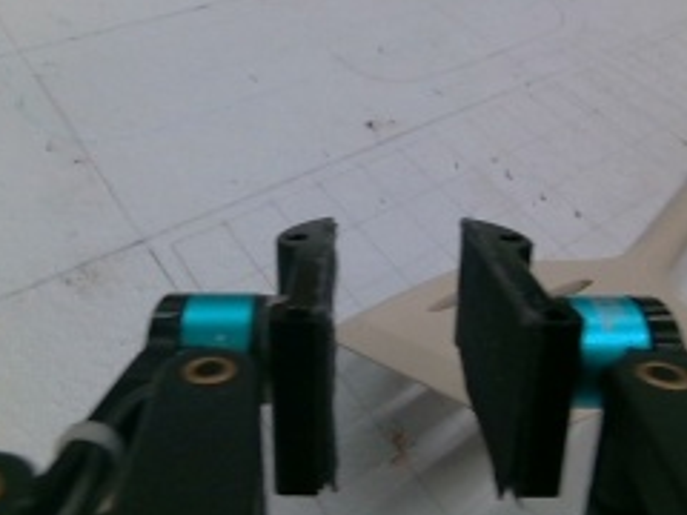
In camera coordinates, point (508, 95) has a depth of 28.0 cm.
Seen from the camera, of point (525, 210) and point (402, 436) the further one is point (525, 210).
The depth of point (453, 493) is 16.3 cm.
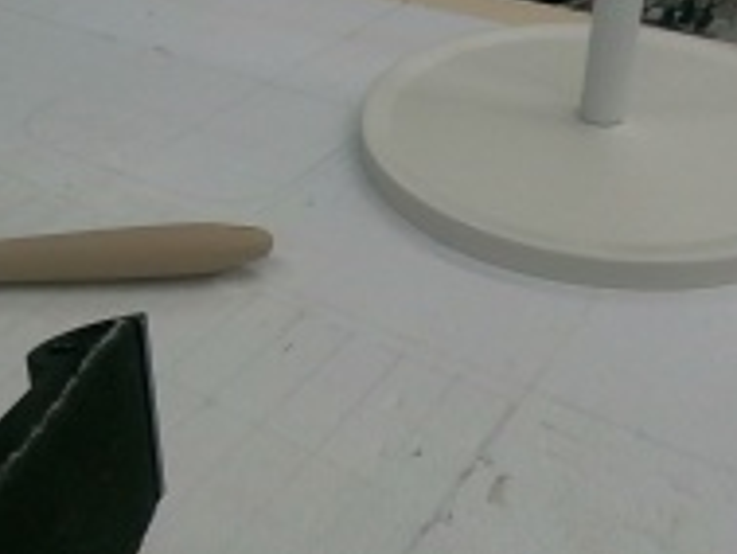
In camera coordinates, point (575, 302) has a depth of 28.5 cm.
Seen from the camera, of point (727, 91) and point (21, 275) the further one is point (727, 91).
The depth of point (40, 154) is 37.3 cm.
